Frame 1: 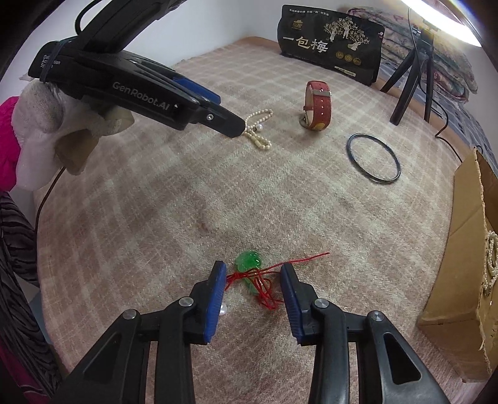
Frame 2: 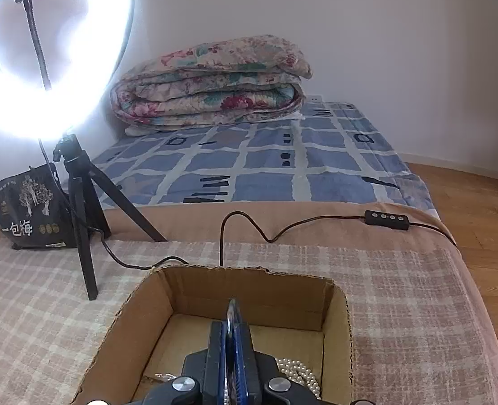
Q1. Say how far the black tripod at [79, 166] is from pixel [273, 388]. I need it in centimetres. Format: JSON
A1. {"answer_cm": 31.8}

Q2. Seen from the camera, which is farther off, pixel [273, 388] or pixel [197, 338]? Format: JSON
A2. {"answer": "pixel [197, 338]"}

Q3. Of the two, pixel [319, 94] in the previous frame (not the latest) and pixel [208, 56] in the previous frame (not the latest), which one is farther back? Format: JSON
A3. {"answer": "pixel [208, 56] in the previous frame (not the latest)"}

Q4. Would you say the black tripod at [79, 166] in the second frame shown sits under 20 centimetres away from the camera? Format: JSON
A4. {"answer": false}

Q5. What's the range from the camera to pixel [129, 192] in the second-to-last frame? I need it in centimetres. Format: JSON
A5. {"answer_cm": 16.5}

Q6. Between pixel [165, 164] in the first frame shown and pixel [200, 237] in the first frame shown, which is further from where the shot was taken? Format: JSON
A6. {"answer": "pixel [165, 164] in the first frame shown"}

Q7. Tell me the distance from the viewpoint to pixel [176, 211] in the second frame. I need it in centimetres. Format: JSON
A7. {"answer_cm": 44.7}

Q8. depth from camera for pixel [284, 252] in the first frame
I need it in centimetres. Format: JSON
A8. {"answer_cm": 13.0}

